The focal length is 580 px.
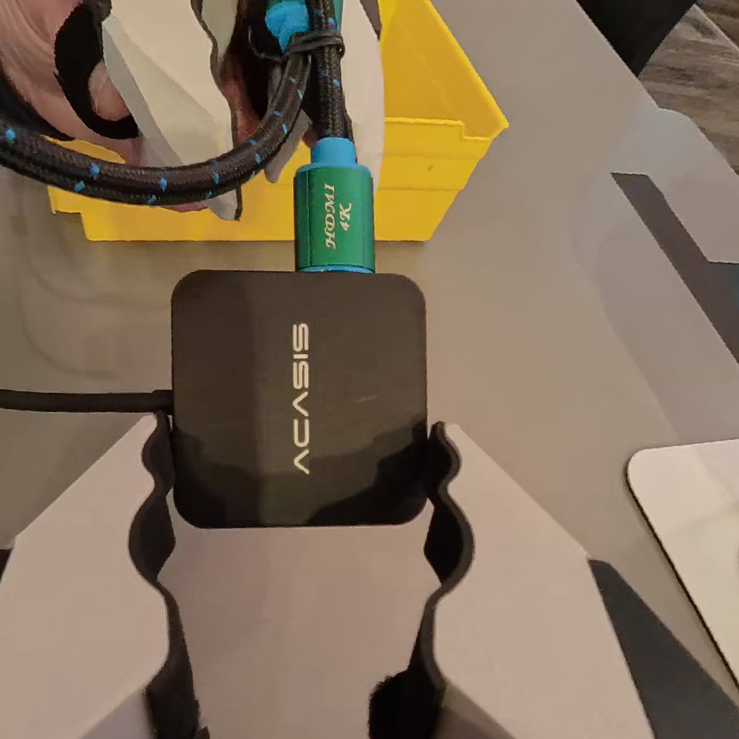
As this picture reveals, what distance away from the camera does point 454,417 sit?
1.305ft

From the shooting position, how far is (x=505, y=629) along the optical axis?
2.97 inches

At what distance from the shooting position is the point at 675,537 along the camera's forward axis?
0.384 m

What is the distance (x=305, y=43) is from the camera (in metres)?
0.157

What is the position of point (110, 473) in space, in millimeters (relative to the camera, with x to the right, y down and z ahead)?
(-49, 20, 101)

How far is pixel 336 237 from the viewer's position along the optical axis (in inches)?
5.87

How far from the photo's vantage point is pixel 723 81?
3.142 meters

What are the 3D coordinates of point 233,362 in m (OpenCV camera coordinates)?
(-0.033, 0.000, 0.134)

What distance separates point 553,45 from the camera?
2.820 feet

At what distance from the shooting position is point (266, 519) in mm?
129

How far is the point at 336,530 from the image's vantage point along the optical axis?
314mm
